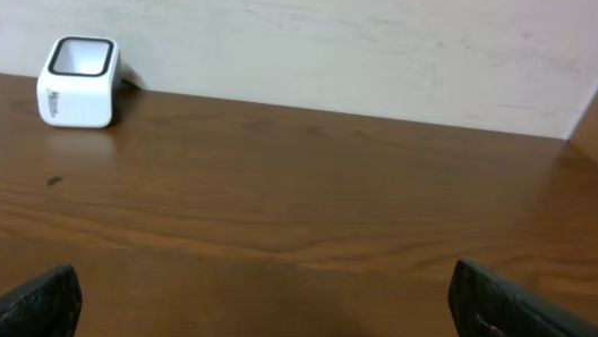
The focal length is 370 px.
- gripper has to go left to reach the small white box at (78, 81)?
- Yep.
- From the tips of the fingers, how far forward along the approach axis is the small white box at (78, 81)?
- 0.376 m along the approach axis.
